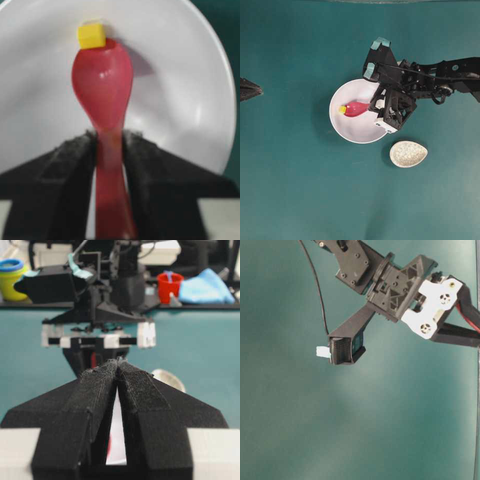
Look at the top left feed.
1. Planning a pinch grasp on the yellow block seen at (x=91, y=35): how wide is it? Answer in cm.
About 1.5 centimeters
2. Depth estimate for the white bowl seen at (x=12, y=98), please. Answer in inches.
About 8.0 inches
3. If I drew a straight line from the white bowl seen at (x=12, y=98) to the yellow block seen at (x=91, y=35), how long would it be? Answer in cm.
About 6.0 centimeters
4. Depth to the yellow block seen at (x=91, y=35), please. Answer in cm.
About 19.2 centimeters
